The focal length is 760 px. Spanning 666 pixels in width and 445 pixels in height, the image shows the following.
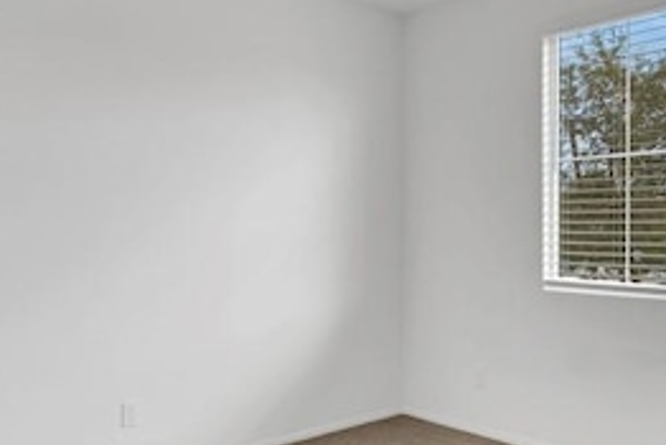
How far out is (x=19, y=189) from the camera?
11.0ft

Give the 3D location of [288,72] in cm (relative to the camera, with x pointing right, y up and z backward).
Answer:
(-25, 87, -438)

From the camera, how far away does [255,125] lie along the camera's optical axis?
422 cm

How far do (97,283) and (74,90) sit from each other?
90cm

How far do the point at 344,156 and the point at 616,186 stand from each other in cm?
164

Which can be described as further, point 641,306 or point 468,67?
point 468,67

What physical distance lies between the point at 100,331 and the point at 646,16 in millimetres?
3080

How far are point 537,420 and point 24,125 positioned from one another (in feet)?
9.87

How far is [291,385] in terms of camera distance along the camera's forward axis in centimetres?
441

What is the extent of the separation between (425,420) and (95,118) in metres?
2.73

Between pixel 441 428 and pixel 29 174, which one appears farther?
pixel 441 428

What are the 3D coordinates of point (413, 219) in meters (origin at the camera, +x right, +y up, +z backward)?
(0.53, 0.02, -4.94)

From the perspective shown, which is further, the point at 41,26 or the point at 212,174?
the point at 212,174

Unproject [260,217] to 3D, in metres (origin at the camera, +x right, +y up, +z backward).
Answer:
(-0.40, 0.03, -4.26)

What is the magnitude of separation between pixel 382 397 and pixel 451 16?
2.47m

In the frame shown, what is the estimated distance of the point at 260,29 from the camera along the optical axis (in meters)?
4.24

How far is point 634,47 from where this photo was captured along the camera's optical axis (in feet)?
12.4

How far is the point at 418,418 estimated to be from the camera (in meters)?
4.86

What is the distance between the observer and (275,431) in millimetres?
4334

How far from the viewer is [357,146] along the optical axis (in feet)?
15.6

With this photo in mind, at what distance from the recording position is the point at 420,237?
4.89 meters
